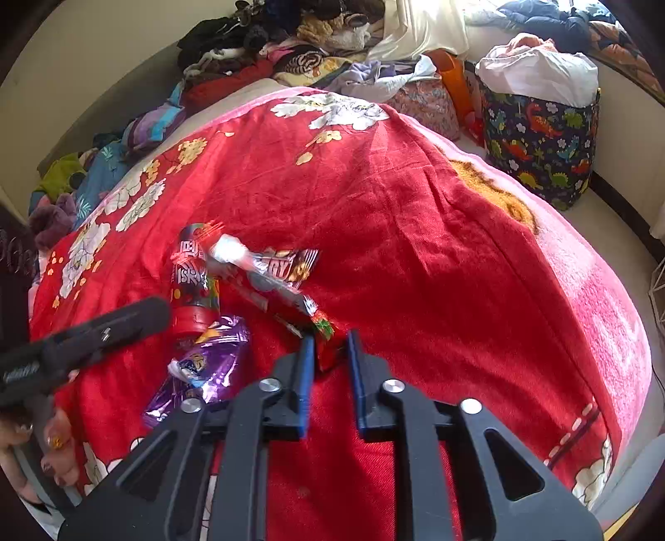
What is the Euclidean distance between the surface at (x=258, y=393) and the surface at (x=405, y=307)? 0.082 meters
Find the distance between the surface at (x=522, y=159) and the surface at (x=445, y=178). 0.911 meters
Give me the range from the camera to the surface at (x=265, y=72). 1.077 meters
